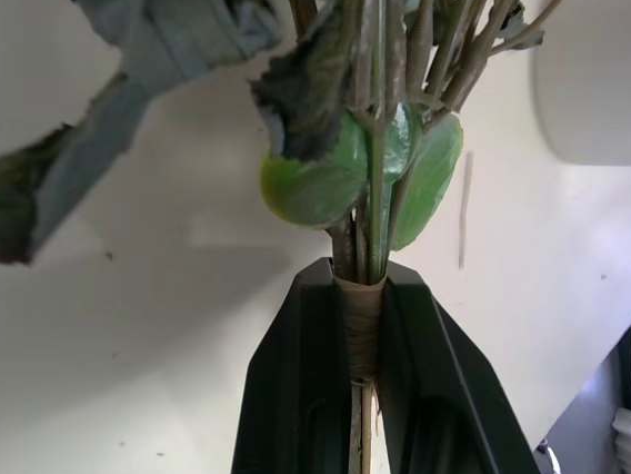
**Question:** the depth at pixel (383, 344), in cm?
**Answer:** 8.0 centimetres.

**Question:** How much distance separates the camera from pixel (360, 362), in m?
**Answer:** 0.086 metres.

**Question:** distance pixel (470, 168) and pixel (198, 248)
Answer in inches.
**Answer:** 4.0 inches.

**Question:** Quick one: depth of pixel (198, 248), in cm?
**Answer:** 9.8 centimetres.

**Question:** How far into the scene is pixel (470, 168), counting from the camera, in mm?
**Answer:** 155 millimetres.

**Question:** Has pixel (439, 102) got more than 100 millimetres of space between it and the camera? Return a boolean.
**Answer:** False

